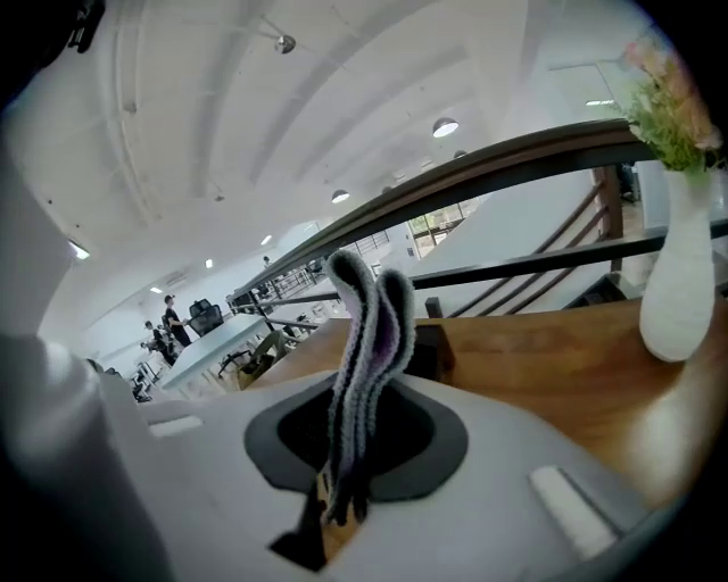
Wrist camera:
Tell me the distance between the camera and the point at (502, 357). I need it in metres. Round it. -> about 0.23 m
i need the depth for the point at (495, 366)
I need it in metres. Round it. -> about 0.23 m
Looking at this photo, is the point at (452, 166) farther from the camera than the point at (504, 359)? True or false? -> true
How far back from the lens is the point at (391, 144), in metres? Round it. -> about 4.41 m
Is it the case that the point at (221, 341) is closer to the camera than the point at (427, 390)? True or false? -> false
